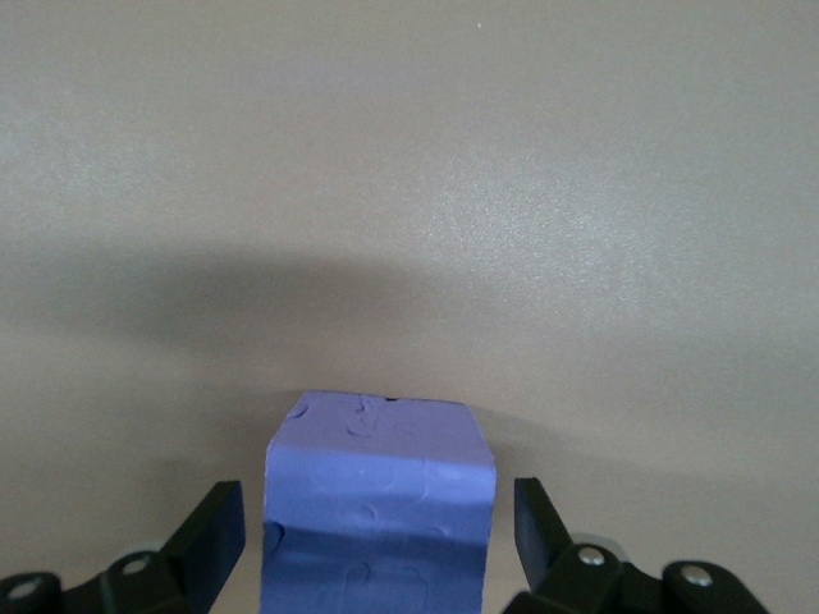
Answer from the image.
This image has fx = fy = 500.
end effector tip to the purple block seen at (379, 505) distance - 43 millimeters
